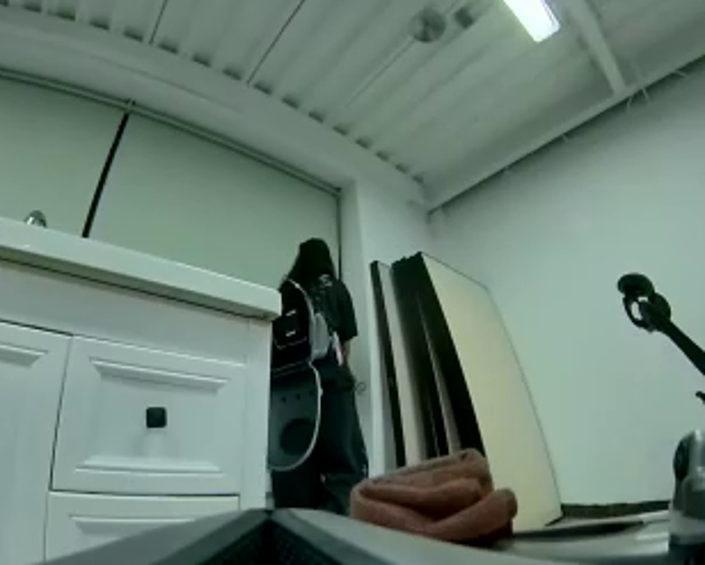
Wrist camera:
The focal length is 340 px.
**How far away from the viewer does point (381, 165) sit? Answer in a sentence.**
The camera is separated from point (381, 165) by 3124 mm.

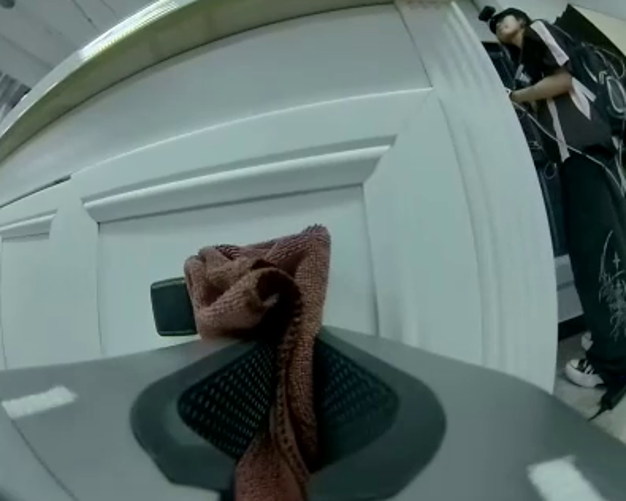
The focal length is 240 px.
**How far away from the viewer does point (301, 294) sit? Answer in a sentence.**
The camera is separated from point (301, 294) by 105 mm.

